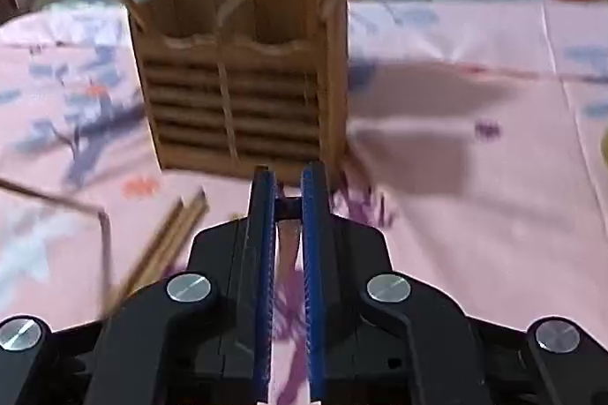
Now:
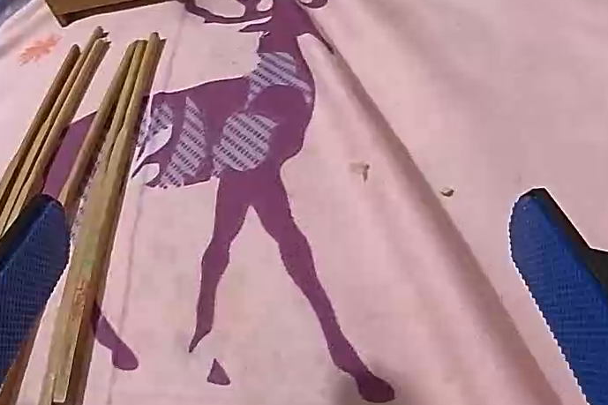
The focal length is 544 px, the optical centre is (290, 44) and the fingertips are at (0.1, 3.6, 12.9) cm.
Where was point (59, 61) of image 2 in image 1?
[165, 208]
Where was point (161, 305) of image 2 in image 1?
out of view
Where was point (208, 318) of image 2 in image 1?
out of view
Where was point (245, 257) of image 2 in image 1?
[308, 401]
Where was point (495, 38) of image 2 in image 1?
[503, 286]
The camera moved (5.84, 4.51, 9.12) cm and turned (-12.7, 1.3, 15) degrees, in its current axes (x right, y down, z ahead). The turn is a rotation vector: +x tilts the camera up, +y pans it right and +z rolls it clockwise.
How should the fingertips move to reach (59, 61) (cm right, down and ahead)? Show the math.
Same point in image 1: (165, 208)
Lens distortion: too large to triangulate
Depth by eye ≈ 30.7 cm
Right of the camera ≈ -13.9 cm
Down from the camera ≈ 1.0 cm
From the fingertips = (right, down, depth) - fingertips = (-13.9, 1.0, 30.7) - (0.1, 3.6, 12.9) = (-14.0, -2.6, 17.8) cm
Would the fingertips close on that exact spot? no
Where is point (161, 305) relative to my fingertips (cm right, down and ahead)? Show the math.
Same point in image 1: out of view, so can't triangulate
Depth by eye ≈ 16.9 cm
Right of the camera ≈ -4.5 cm
Down from the camera ≈ 9.1 cm
From the fingertips = (right, down, depth) - fingertips = (-4.5, 9.1, 16.9) - (0.1, 3.6, 12.9) = (-4.6, 5.5, 4.0) cm
Would the fingertips close on that exact spot? no
